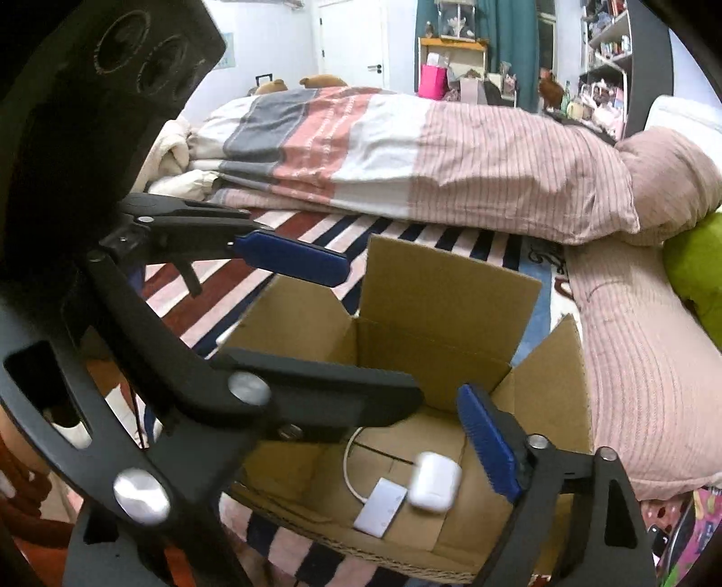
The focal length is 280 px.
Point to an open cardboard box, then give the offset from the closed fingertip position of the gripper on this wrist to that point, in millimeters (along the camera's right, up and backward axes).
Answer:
(451, 289), offset (63, 50, -60)

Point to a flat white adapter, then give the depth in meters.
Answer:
[380,506], 0.193 meters

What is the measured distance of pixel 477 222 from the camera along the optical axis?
445mm

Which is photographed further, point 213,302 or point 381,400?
point 213,302

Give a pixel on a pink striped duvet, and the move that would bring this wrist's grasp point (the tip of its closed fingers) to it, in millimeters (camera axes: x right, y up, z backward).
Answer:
[451,158], offset (165, 308, -304)

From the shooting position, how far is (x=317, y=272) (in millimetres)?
142

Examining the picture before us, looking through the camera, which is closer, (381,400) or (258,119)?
(381,400)

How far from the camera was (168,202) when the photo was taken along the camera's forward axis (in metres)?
0.11

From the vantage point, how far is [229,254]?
12.3cm

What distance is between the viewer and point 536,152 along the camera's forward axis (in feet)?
1.17

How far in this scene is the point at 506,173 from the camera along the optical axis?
1.247 ft

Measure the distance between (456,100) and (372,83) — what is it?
1078mm

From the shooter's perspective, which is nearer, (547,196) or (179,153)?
(547,196)

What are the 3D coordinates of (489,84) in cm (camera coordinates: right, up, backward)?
(88.3, 152.0, -128.2)

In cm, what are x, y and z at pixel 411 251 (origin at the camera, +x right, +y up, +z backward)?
(3.6, 3.9, -18.9)

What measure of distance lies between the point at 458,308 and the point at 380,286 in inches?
2.36

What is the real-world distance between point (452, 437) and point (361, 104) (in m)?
0.71

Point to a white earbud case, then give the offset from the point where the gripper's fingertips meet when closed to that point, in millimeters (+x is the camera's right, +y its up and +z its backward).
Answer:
(434, 481), offset (63, -111, -70)

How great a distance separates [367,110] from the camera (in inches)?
21.46

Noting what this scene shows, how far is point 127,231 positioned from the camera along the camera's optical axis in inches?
3.17

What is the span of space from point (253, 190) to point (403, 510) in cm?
68.9
